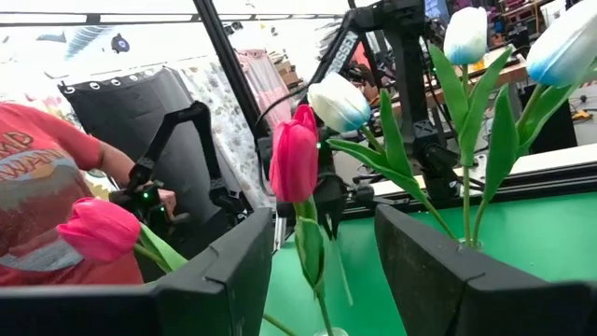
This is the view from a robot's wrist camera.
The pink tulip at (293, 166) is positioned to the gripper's left.
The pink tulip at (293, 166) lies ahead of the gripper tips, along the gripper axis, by 6.2 cm.
